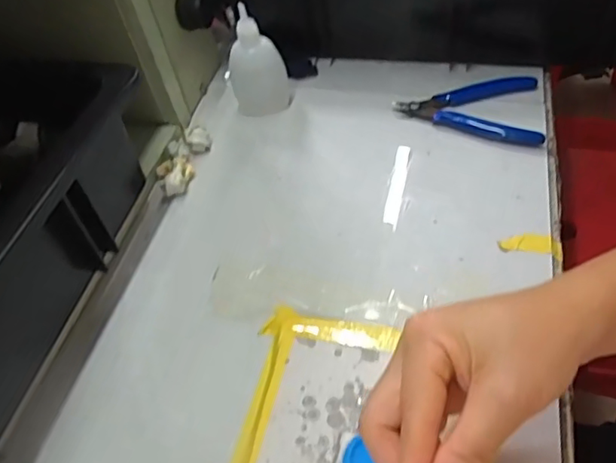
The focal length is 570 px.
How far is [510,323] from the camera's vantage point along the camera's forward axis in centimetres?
23.9

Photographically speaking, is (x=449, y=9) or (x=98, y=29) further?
(x=449, y=9)

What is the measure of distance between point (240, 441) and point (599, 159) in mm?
628

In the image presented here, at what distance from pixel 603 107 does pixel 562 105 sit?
0.300 feet

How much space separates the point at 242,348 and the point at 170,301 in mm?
62

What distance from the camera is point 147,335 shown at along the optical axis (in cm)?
37.0

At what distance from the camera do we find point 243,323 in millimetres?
366

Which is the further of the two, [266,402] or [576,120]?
[576,120]

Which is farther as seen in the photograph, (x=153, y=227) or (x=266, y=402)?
(x=153, y=227)

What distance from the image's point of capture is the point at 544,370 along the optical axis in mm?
232

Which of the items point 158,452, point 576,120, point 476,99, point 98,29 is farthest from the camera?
point 576,120

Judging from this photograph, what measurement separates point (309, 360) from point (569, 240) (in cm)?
43.2

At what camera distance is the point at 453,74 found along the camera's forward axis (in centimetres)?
50.1

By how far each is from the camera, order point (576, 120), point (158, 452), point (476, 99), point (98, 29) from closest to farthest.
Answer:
point (158, 452) < point (98, 29) < point (476, 99) < point (576, 120)

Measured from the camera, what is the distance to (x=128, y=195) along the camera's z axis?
0.43 metres

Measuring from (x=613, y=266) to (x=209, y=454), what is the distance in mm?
230

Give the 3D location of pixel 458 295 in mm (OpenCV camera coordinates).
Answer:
(97, 41, 358)

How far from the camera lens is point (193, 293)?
1.263ft

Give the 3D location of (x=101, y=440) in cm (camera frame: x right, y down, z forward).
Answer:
(-11.0, 11.2, 34.0)

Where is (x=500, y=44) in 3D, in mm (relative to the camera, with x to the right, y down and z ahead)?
(189, -183, 524)

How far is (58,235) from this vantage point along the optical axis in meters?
0.36

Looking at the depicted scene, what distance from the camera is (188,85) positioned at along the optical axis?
1.599 feet
